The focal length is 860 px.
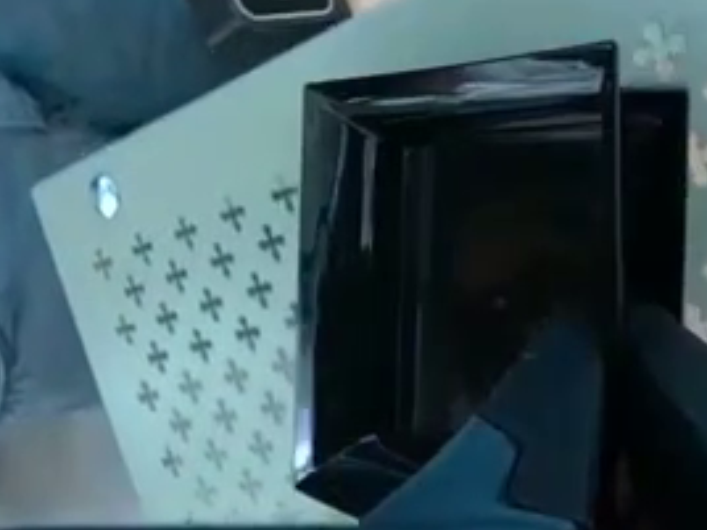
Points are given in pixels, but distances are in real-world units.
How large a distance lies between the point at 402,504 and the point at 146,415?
6.36 inches

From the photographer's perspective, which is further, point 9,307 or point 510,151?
point 9,307

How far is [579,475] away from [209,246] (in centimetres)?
13.2

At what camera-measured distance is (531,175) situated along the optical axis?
0.12 m

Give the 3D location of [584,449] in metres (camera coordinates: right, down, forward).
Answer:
(0.019, 0.015, 0.069)

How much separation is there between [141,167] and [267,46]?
0.453 feet

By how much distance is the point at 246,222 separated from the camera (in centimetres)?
17.8

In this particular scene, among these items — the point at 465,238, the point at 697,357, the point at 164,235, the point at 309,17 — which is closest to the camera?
the point at 697,357

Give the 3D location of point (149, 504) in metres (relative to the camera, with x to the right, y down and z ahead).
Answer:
(-0.047, 0.057, 0.226)

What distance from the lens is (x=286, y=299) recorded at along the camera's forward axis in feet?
0.58

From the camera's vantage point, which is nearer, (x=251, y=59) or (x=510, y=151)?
(x=510, y=151)

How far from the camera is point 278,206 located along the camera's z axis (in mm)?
171

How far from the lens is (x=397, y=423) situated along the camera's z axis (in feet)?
0.47

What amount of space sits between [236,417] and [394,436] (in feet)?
0.21

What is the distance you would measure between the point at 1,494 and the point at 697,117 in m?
2.94

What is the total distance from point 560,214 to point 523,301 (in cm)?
1.5

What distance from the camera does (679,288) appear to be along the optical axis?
4.57 inches

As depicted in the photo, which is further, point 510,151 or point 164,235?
point 164,235

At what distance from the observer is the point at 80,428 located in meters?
2.40

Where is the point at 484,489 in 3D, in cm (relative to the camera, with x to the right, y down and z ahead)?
(1.0, 1.6, 6.4)

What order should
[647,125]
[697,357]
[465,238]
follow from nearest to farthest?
[697,357] → [647,125] → [465,238]

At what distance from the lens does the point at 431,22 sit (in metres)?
0.14

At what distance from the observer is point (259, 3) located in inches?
12.27
